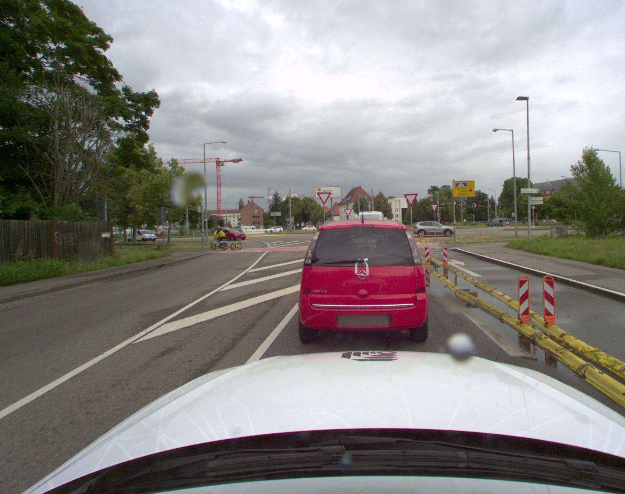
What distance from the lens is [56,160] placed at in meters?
16.3

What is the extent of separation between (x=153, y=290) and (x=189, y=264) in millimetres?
7686

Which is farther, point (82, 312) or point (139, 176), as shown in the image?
point (139, 176)

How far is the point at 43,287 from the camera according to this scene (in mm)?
11443

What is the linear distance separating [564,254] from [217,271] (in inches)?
518

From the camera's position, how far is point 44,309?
8495mm

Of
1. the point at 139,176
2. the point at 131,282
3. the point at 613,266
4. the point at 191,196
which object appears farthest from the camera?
the point at 139,176

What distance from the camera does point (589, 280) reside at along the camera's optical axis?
730 cm

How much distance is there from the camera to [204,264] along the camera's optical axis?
17262 mm

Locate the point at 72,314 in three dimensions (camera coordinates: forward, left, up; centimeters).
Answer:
(768, 464, -127)

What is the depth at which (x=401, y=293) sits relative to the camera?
3972 millimetres

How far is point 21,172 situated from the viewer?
16.6 meters

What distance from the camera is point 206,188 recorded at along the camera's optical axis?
33.3m

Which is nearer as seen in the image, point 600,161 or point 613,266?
point 613,266

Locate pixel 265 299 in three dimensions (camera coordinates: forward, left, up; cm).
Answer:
(751, 91, -108)

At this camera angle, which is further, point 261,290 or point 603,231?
point 603,231

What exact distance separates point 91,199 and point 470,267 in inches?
715

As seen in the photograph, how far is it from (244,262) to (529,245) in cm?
1350

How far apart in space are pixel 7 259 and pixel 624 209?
102ft

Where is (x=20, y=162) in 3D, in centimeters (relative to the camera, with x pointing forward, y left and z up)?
(1844, 1371, 412)

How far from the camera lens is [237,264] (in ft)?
52.0

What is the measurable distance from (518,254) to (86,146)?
1991 cm

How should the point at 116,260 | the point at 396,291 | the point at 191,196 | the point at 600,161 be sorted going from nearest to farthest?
the point at 396,291 → the point at 116,260 → the point at 600,161 → the point at 191,196
